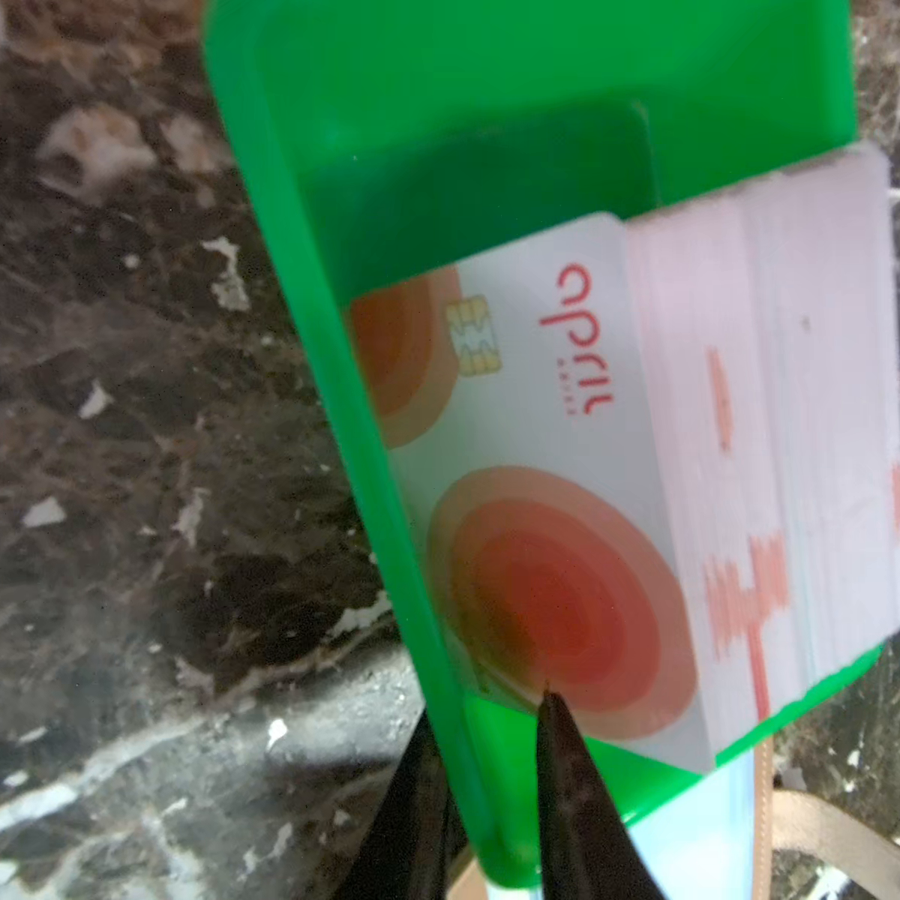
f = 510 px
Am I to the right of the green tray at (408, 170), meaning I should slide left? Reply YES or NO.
YES
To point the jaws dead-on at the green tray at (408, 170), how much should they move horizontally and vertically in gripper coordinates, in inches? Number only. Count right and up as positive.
(-0.7, 3.4)
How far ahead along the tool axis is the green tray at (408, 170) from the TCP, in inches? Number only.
2.0
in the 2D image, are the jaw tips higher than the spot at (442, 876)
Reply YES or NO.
YES
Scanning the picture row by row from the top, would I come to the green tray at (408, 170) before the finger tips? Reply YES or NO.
YES
